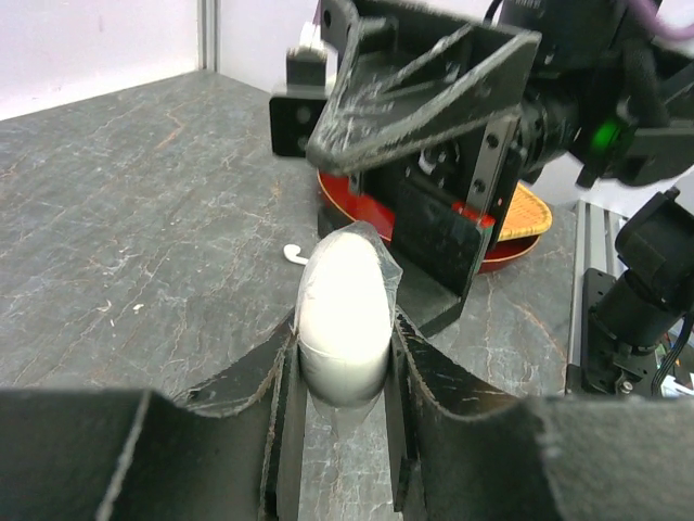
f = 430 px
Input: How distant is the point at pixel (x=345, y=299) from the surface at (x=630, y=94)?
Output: 20.6cm
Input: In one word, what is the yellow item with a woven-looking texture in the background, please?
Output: Basket
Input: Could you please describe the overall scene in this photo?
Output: A dark gripper is holding a smooth white oval object with clear plastic around it above a grey, marble-patterned surface. Another black robotic mechanism is close by, with a red container and a yellow basket behind it. A small white item with a rounded end and a stem lies on the surface.
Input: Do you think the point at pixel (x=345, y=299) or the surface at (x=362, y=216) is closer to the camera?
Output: The point at pixel (x=345, y=299)
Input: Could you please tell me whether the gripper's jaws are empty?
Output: No, the jaws are holding something.
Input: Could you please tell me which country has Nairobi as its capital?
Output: Nairobi is the capital of Kenya.
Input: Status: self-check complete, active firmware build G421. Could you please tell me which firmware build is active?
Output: The active firmware build is G421.
